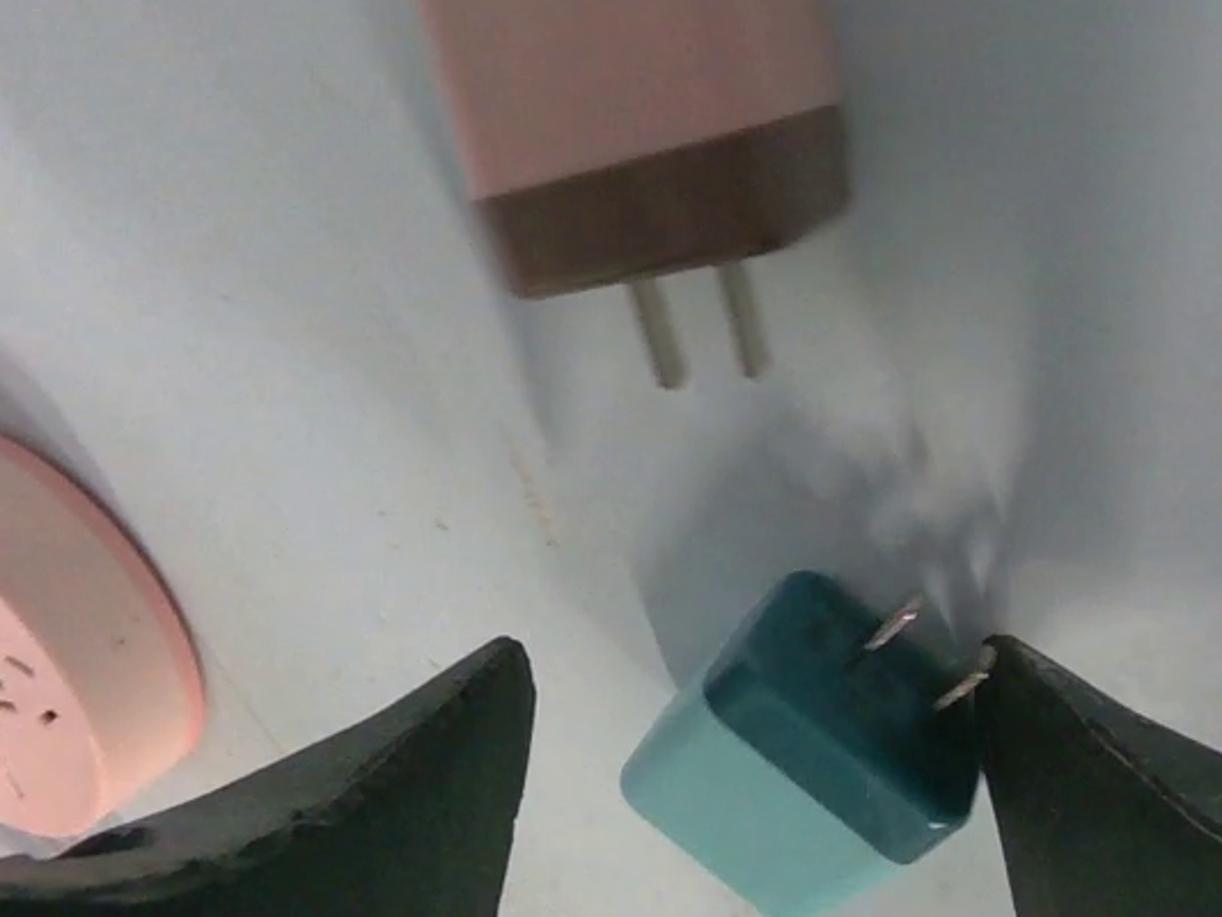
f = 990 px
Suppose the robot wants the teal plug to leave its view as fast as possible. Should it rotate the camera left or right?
left

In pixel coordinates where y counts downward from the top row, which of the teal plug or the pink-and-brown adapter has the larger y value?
the teal plug

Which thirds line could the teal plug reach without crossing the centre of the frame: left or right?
right

